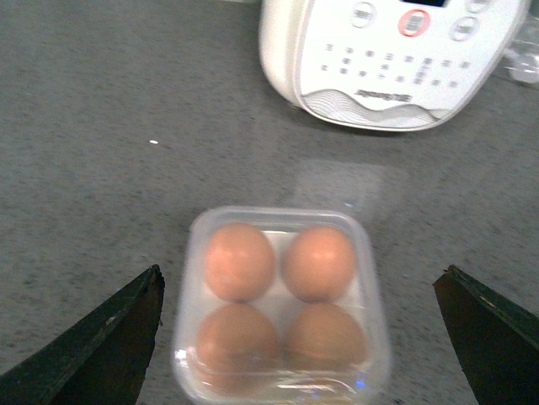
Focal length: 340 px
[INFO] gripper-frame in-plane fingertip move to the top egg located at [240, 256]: left 2.3 centimeters, then down 3.6 centimeters
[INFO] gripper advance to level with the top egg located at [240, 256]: 5.6 centimeters
